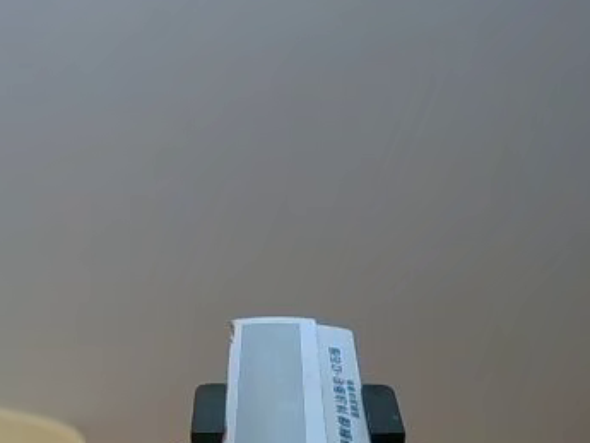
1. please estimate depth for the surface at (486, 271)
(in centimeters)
About 37.9 cm.
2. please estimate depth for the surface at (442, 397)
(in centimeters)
About 39.4 cm.
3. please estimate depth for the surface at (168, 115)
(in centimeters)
About 41.3 cm.
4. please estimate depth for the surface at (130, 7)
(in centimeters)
About 41.1 cm.
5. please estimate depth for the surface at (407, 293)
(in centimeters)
About 39.1 cm.
